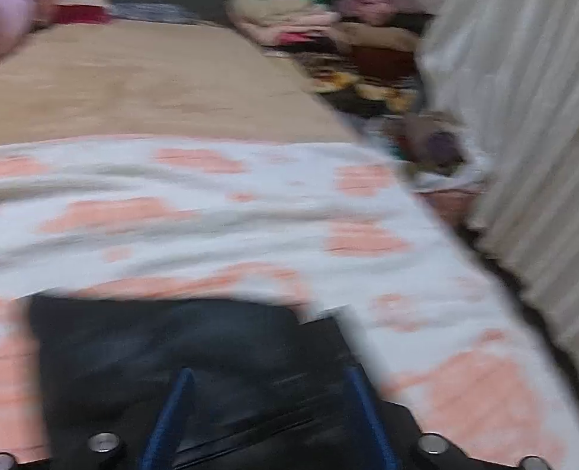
Query: Tell me how far into the scene the black leather-like garment at pixel (x=160, y=345) sits, measured from the camera. Answer in inches. Digits only.
Result: 10.0
Query: Quick one: depth of the tan sheet at pixel (x=149, y=87)? Answer in inches. Digits only.
Result: 27.5
Query: If I'm looking through this camera, how far away is the point at (x=398, y=6)? Answer in inches. Digits only.
Result: 58.6
Query: Work out how far the point at (x=411, y=166) is from the camera's viewpoint. Answer in inches. Digits only.
Result: 57.1
Query: What's the depth to the point at (x=270, y=31)? Answer in inches. Digits only.
Result: 53.7
Query: distance camera the point at (x=34, y=251)
Answer in inches. Digits only.
Result: 11.6
Query: How far does the point at (x=299, y=187) lie from the point of view of this shot? Answer in inches. Digits only.
Result: 22.0
Query: From the camera's point of view, is the point at (x=118, y=70) or the point at (x=349, y=81) farther away?
Result: point at (x=349, y=81)
